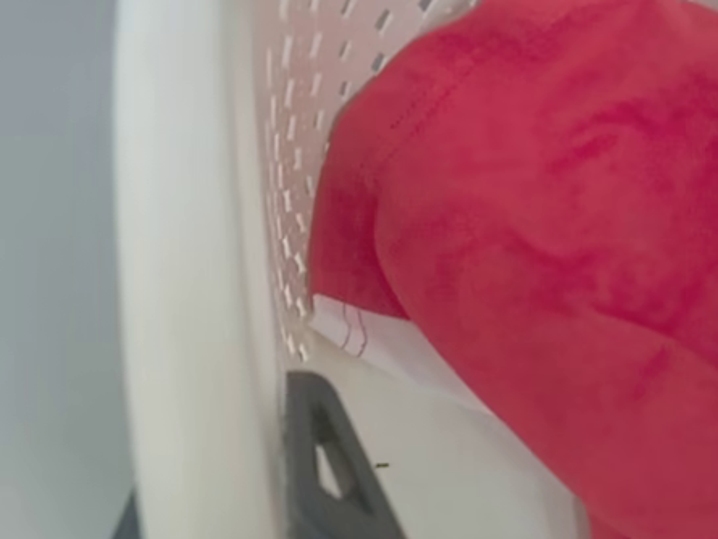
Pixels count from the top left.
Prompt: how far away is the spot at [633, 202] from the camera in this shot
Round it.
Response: Close to 18 cm.

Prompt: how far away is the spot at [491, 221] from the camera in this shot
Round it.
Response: Close to 18 cm.

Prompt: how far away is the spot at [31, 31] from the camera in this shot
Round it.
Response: Close to 25 cm.

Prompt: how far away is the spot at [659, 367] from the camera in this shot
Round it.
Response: Close to 17 cm.

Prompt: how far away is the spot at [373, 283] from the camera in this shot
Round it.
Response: Close to 20 cm.

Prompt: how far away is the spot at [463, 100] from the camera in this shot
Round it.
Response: Close to 18 cm.

